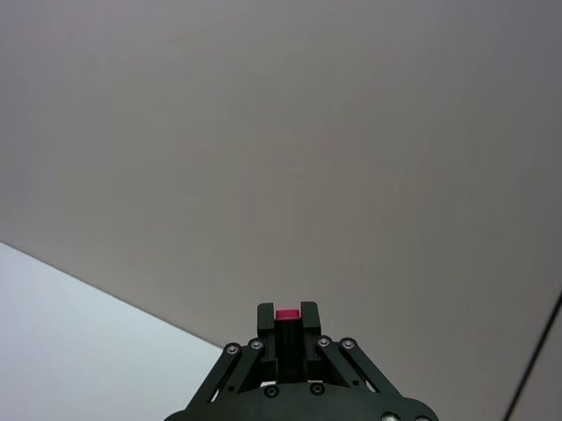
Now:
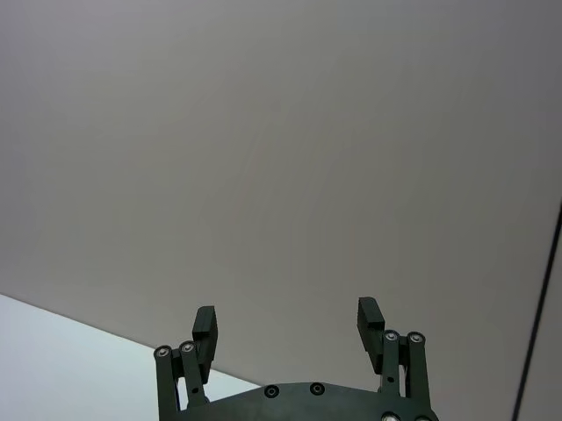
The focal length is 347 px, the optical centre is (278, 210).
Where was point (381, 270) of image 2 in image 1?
[384, 263]
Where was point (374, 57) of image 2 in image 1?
[405, 27]
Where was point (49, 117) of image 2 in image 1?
[47, 64]
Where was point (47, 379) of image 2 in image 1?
[41, 334]
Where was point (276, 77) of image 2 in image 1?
[291, 41]
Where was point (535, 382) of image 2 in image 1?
[531, 395]
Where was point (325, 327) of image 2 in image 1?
[320, 313]
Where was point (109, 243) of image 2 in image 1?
[107, 204]
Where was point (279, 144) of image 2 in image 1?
[289, 117]
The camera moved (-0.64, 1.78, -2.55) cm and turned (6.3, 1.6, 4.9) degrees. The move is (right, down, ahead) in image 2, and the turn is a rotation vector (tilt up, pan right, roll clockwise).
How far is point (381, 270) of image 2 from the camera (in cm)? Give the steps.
Same point in image 1: (384, 263)
Lens distortion: small
Corrected for the turn = (384, 263) rotated by (-6.3, -1.6, -4.9) degrees = (381, 293)
Shift in y = 293 - 270 = 23 px
Pixels from centre = 293 - 210 = 83 px
Depth = (focal length · move down - pixels from centre · move ahead) / shift = (347 · 1.78 - 83 · (-2.55)) / 23 = (617.66 - (-211.65)) / 23 = 829.31 / 23 = 36.1 cm
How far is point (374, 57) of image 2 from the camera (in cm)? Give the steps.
Same point in image 1: (405, 27)
Lens distortion: small
Corrected for the turn = (405, 27) rotated by (-6.3, -1.6, -4.9) degrees = (375, 66)
Shift in y = 66 - 57 = 9 px, too small to triangulate
Depth ≈ 31.8 cm
